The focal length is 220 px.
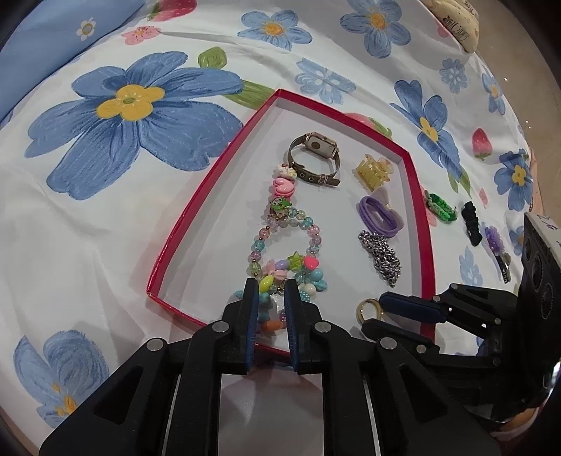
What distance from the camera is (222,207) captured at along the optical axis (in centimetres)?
16.1

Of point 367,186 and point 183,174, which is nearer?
point 183,174

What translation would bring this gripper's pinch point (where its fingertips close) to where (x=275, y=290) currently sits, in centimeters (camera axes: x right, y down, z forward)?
(0.3, 0.5, 0.9)

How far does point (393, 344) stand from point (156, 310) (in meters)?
0.126

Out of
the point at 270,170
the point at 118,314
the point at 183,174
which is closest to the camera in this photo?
the point at 118,314

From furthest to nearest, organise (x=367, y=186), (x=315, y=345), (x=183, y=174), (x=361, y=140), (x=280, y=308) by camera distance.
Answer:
(x=361, y=140), (x=367, y=186), (x=183, y=174), (x=280, y=308), (x=315, y=345)

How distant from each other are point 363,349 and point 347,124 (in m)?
0.283

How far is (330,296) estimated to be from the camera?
0.499 ft

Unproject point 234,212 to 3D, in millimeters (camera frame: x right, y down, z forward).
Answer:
(-27, -14, 163)

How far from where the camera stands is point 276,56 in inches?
10.89

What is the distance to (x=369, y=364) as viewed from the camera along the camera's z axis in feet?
0.205

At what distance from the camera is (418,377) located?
0.046m

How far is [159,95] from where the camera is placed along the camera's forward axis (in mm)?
192

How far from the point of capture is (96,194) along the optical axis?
0.405 ft

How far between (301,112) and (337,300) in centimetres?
24.2

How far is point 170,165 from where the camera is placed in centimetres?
15.6

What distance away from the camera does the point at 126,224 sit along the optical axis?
0.409ft

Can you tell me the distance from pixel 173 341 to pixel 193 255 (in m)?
0.058

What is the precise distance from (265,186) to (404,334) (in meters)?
0.158

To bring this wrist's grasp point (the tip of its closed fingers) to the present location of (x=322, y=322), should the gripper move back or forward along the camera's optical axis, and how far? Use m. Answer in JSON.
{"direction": "back", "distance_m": 0.051}

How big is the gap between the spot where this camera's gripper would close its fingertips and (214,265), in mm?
40

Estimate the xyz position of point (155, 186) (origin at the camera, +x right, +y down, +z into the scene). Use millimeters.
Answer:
(-86, -33, 144)

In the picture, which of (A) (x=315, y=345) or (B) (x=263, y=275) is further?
(B) (x=263, y=275)

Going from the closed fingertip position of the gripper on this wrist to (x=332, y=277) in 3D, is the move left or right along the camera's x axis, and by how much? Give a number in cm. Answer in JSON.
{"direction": "right", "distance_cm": 4.8}

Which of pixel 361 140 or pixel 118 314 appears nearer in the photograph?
pixel 118 314

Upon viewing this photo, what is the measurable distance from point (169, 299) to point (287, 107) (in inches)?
10.47

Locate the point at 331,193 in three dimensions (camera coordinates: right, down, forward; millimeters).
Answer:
(60, -37, 206)
